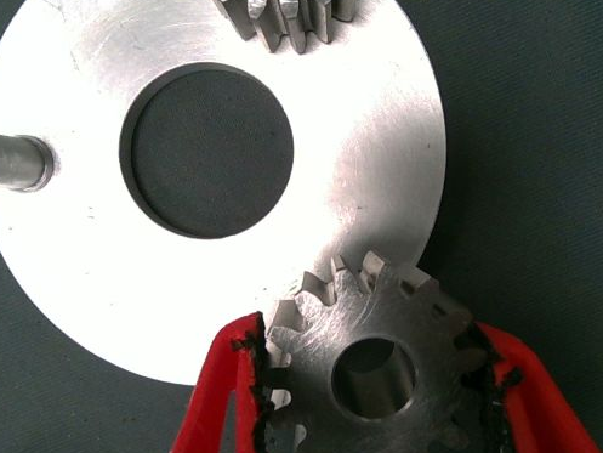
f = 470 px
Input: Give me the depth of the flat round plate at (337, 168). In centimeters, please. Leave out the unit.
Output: 13.3
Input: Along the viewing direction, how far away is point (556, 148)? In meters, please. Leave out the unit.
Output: 0.134
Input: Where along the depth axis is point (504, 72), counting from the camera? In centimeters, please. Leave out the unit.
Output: 13.4
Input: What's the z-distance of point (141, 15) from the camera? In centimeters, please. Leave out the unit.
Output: 13.3
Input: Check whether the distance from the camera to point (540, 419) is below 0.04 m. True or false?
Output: false
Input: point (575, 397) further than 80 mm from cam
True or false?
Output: true
